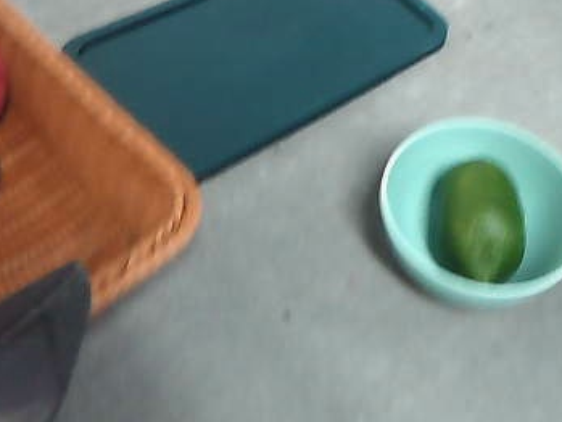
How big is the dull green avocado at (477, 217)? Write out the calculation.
True span ≈ 7.4 cm
Edge pixels: (477, 161), (477, 279)
Apparent span = 279 − 161 = 118 px
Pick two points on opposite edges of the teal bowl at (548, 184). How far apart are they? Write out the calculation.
True span ≈ 11.8 cm
Edge pixels: (484, 119), (484, 305)
Apparent span = 305 − 119 = 186 px
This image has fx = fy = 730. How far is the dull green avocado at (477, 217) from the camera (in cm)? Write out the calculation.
Distance from the camera = focal length × true span ÷ apparent span = 730 × 7.4 ÷ 118 = 45.8 cm
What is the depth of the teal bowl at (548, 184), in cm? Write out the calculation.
Distance from the camera = focal length × true span ÷ apparent span = 730 × 11.8 ÷ 186 = 46.3 cm
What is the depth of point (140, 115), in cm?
51.1
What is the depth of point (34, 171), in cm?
46.5
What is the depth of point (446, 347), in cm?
42.5
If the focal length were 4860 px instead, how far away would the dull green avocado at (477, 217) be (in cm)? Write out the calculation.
Distance from the camera = focal length × true span ÷ apparent span = 4860 × 7.4 ÷ 118 = 304.8 cm
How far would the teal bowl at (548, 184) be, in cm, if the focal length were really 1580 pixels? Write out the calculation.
Distance from the camera = focal length × true span ÷ apparent span = 1580 × 11.8 ÷ 186 = 100.2 cm
